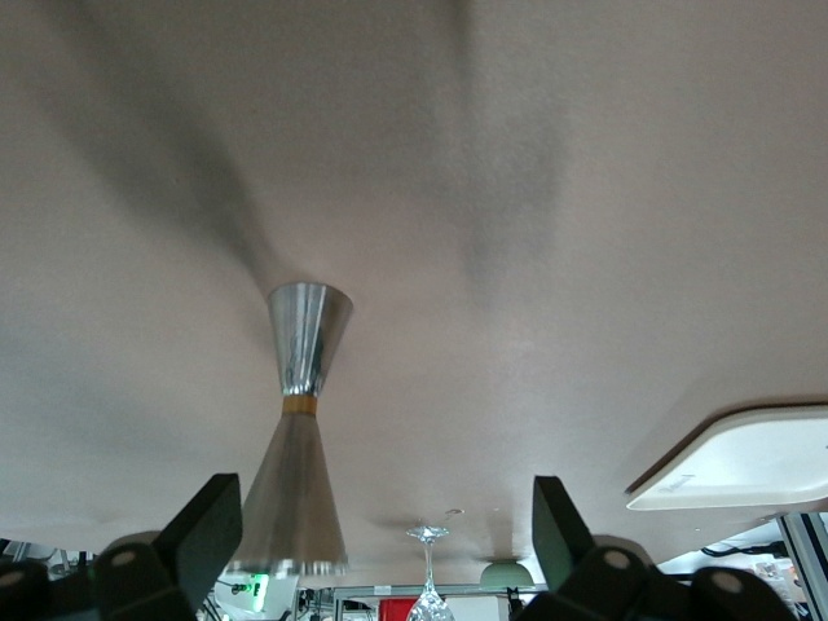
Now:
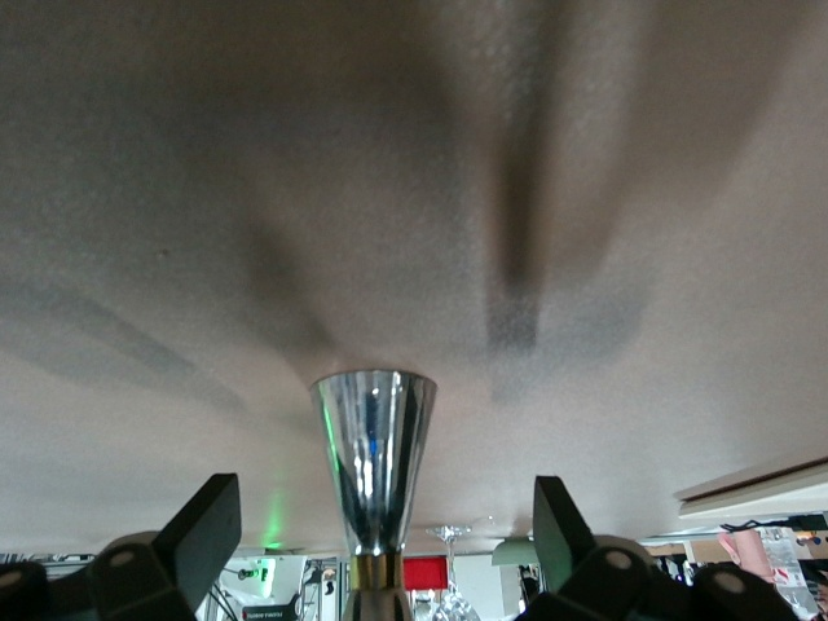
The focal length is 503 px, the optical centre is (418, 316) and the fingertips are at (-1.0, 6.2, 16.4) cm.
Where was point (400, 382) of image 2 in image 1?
[323, 301]
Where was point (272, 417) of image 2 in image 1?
[243, 333]
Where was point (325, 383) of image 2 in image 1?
[275, 297]
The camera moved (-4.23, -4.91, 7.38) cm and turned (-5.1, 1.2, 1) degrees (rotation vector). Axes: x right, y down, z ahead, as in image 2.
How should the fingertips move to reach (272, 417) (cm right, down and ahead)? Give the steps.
Match in image 1: (243, 333)
Lens distortion: small
Without the rotation = (243, 333) rotated by (5.1, -1.2, -1) degrees = (231, 291)
Disparity in y = 291 - 417 = -126 px
Pixels from centre = 291 - 316 = -25 px
Depth = (focal length * move down - pixels from centre * move ahead) / disparity = (503 * (-4.91) - (-25) * 7.38) / (-126) = (-2469.73 - (-184.5)) / (-126) = -2285.23 / (-126) = 18.1 cm
Right of the camera = (x - centre x) * depth / focal length = (272 - 418) * 18.1 / 503 = -5.3 cm
Down from the camera = (y - centre y) * depth / focal length = (417 - 316) * 18.1 / 503 = 3.6 cm
Offset = (right, down, depth) - fingertips = (-5.3, 3.6, 18.1) - (-1.0, 6.2, 16.4) = (-4.3, -2.6, 1.7) cm
Between the fingers? no
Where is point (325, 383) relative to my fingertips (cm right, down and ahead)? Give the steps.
Match in image 1: (275, 297)
Lens distortion: small
Without the rotation = (275, 297) rotated by (5.1, -1.2, -1) degrees = (262, 254)
Disparity in y = 254 - 383 = -129 px
Pixels from centre = 254 - 316 = -62 px
Depth = (focal length * move down - pixels from centre * move ahead) / disparity = (503 * (-4.91) - (-62) * 7.38) / (-129) = (-2469.73 - (-457.56)) / (-129) = -2012.17 / (-129) = 15.6 cm
Right of the camera = (x - centre x) * depth / focal length = (325 - 418) * 15.6 / 503 = -2.9 cm
Down from the camera = (y - centre y) * depth / focal length = (383 - 316) * 15.6 / 503 = 2.1 cm
Offset = (right, down, depth) - fingertips = (-2.9, 2.1, 15.6) - (-1.0, 6.2, 16.4) = (-1.9, -4.1, -0.8) cm
Between the fingers? no
